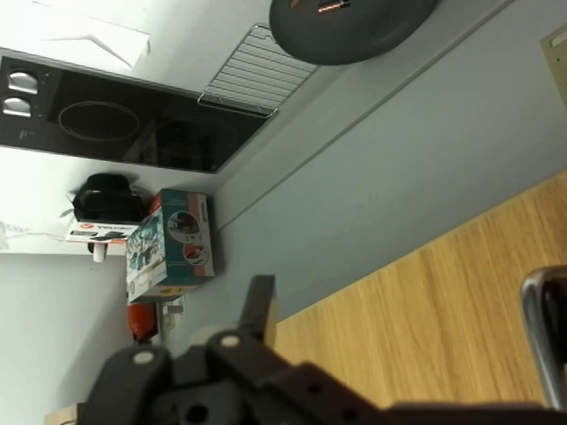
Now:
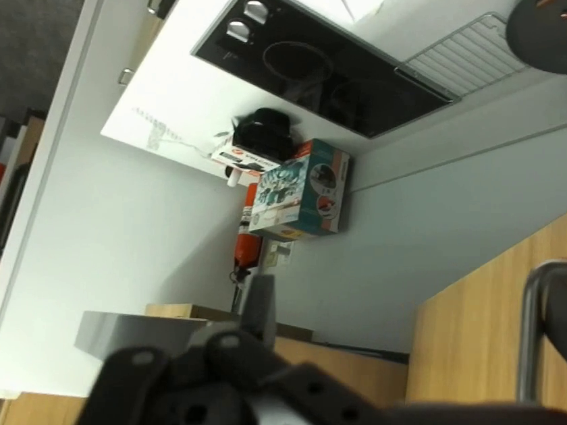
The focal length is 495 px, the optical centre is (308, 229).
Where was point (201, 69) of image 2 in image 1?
[5, 154]
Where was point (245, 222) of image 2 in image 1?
[127, 293]
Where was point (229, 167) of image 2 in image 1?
[89, 243]
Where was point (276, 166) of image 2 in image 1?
[135, 228]
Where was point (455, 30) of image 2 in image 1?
[234, 48]
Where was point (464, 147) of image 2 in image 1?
[298, 156]
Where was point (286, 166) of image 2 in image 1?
[145, 225]
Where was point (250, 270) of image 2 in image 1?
[152, 339]
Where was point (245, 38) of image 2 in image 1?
[26, 112]
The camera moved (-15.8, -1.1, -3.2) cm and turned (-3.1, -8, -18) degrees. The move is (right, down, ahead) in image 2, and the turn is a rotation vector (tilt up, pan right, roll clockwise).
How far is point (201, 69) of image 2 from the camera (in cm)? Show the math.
Match in image 1: (5, 154)
Lens distortion: small
Without the rotation = (5, 154) rotated by (3.1, 8, 18) degrees = (128, 57)
Parallax in x = 128 - 201 = -73 px
Pixels from centre = 128 - 308 = -180 px
Depth = (focal length · move right - pixels from centre · move ahead) / parallax = (495 · (-15.8) - (-180) · (-3.2)) / (-73) = (-7821 - 576) / (-73) = -8397 / (-73) = 115.0 cm
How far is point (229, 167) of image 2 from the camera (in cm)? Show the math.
Match in image 1: (89, 243)
Lens distortion: small
Without the rotation = (89, 243) rotated by (3.1, 8, 18) degrees = (176, 162)
Parallax in x = 176 - 229 = -53 px
Pixels from centre = 176 - 308 = -132 px
Depth = (focal length · move right - pixels from centre · move ahead) / parallax = (495 · (-15.8) - (-132) · (-3.2)) / (-53) = (-7821 - 422.4) / (-53) = -8243.4 / (-53) = 155.5 cm
